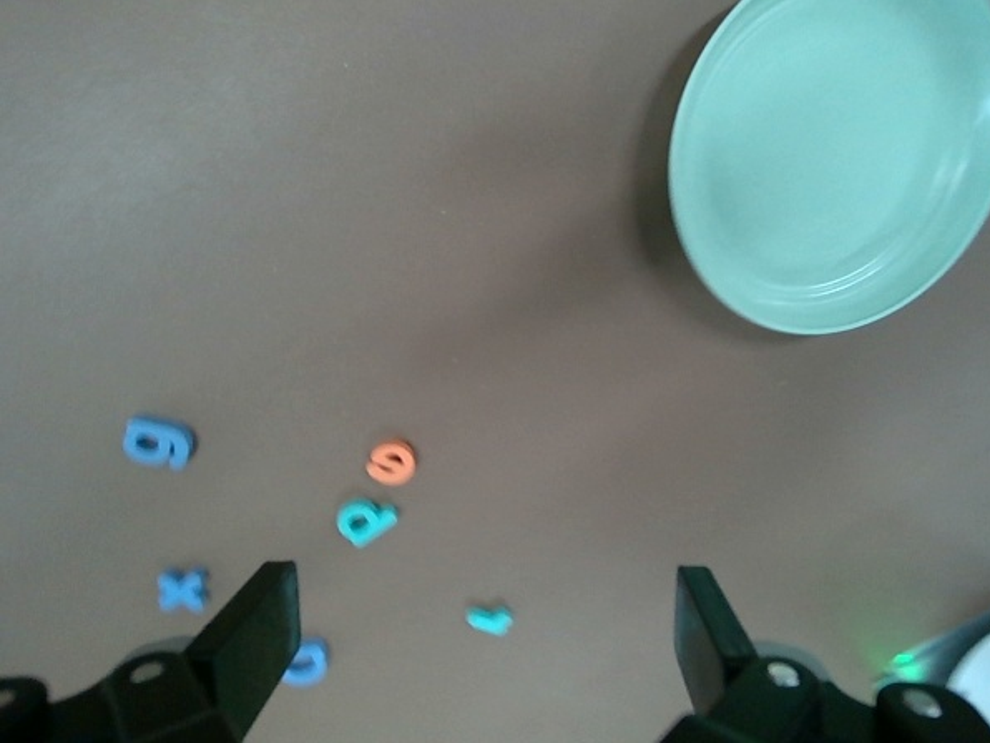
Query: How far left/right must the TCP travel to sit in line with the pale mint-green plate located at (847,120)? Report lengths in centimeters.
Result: right 18.5 centimeters
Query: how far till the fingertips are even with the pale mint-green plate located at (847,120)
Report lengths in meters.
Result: ~0.207 meters
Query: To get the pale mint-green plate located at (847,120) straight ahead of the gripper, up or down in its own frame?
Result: up
